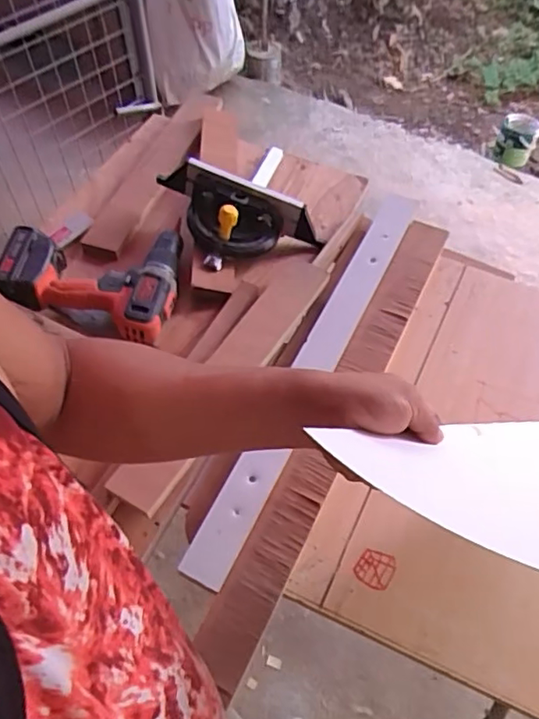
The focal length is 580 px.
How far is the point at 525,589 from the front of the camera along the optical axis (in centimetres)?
59.3

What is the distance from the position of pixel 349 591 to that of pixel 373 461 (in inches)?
9.89

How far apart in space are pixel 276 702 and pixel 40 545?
48.76 inches

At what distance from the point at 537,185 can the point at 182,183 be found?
1.930 m

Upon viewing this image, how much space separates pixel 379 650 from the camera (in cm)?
133.1

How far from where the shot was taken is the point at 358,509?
2.171 ft

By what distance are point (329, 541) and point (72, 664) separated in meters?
0.428

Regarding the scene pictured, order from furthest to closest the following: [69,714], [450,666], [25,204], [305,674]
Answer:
[25,204], [305,674], [450,666], [69,714]

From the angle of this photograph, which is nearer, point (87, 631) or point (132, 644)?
point (87, 631)

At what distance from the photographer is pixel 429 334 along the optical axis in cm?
80.7

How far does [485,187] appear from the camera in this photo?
90.77 inches

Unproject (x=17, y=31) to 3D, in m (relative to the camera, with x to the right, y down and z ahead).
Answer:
(-0.495, -0.643, 1.223)

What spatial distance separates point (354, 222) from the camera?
0.925 meters

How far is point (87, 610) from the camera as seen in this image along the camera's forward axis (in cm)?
26.9

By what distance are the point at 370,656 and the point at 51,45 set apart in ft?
5.162

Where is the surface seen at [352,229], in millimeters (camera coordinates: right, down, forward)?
(132, -201, 915)

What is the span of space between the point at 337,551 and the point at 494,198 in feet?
6.566

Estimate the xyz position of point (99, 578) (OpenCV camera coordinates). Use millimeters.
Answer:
(-85, 111, 288)

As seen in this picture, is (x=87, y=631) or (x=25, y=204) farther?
(x=25, y=204)

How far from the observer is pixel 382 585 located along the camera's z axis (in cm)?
61.5

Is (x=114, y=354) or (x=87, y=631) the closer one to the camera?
(x=87, y=631)

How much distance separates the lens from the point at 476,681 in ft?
1.831

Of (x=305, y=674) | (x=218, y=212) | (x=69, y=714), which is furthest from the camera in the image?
(x=305, y=674)
